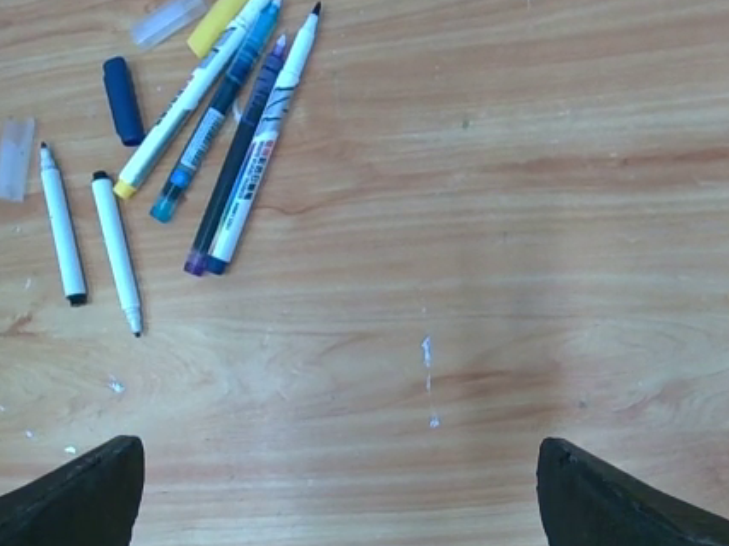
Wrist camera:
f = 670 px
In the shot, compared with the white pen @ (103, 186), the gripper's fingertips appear lower.
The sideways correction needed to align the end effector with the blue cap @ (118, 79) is 10.4cm left.
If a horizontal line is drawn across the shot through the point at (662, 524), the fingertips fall above it.
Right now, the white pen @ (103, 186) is 23.8cm from the gripper tips.
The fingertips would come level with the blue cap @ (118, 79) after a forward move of 23.5cm.
